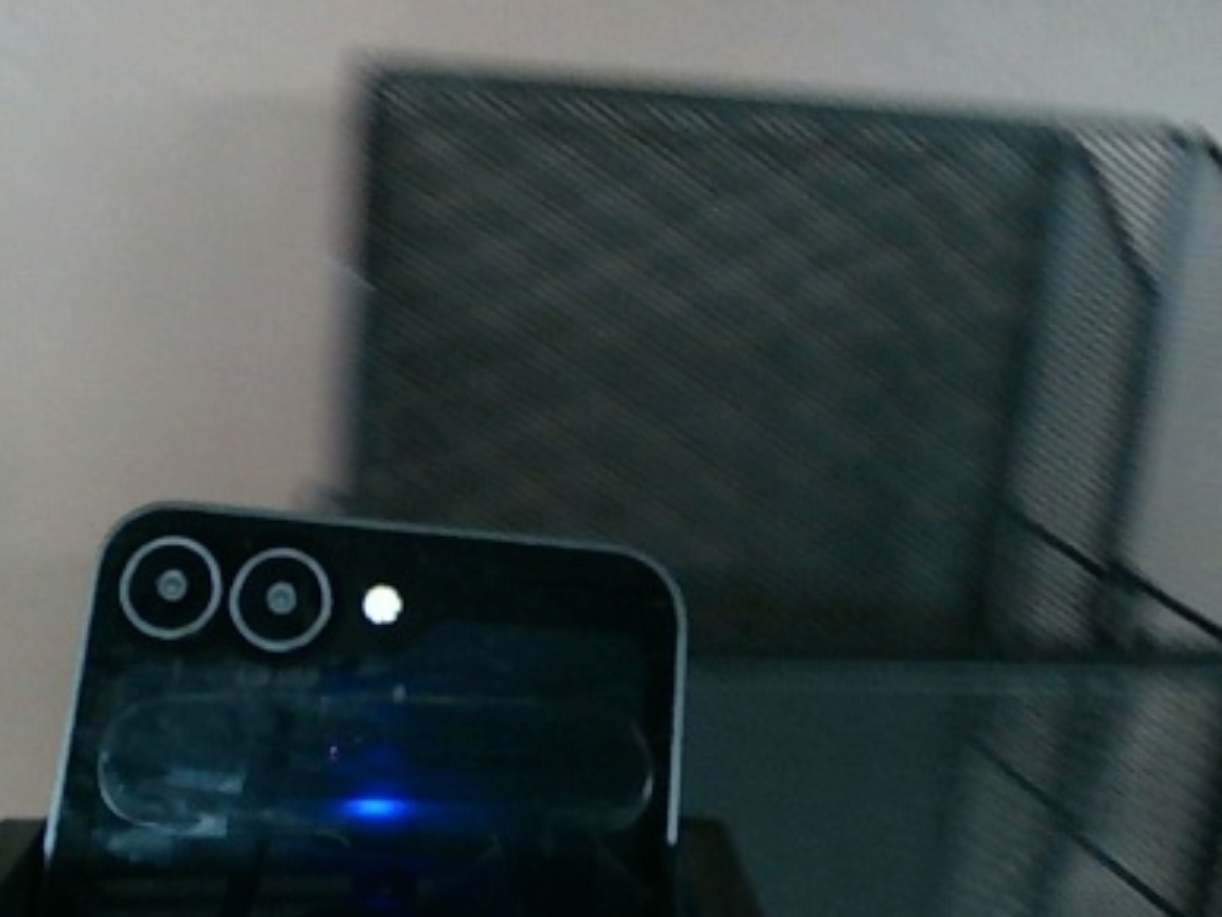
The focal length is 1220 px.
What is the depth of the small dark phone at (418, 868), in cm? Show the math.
True size ≈ 7.1 cm
Edge pixels: (49, 835), (670, 891)
Size in the image = √((670 - 49)² + (891 - 835)²) = 624 px
Distance from the camera = focal length × true size / size in the image = 1220 × 7.1 / 624 = 13.9 cm
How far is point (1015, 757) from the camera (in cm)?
43.6
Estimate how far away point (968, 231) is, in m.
0.420
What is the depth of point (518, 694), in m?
0.140
